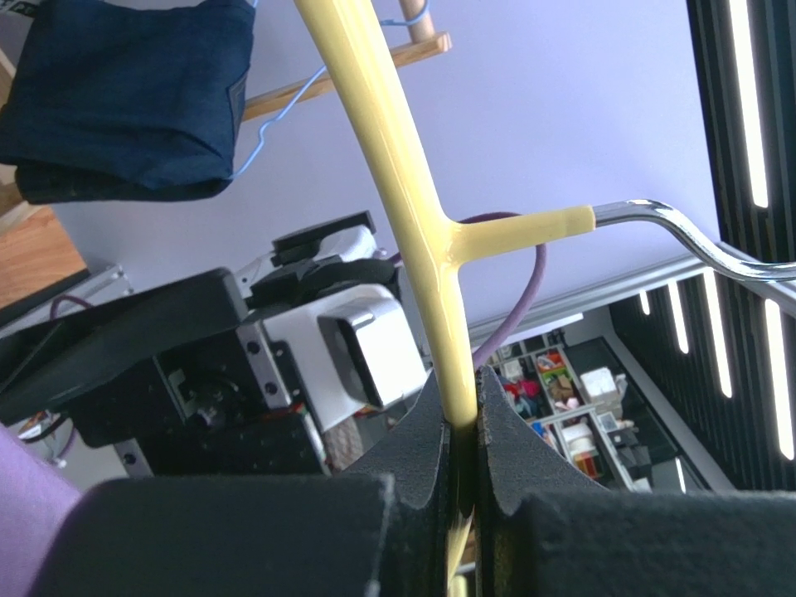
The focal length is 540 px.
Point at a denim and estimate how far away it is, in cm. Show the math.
Location: (116, 129)
Edges: (7, 101), (243, 101)
Size in the image = 243 − 7 = 236 px
True size ≈ 23.1 cm
Depth = focal length × true size / size in the image = 540 × 23.1 / 236 = 52.9 cm
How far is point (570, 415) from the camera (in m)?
5.056
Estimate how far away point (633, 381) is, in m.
5.020
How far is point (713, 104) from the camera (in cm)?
298.8
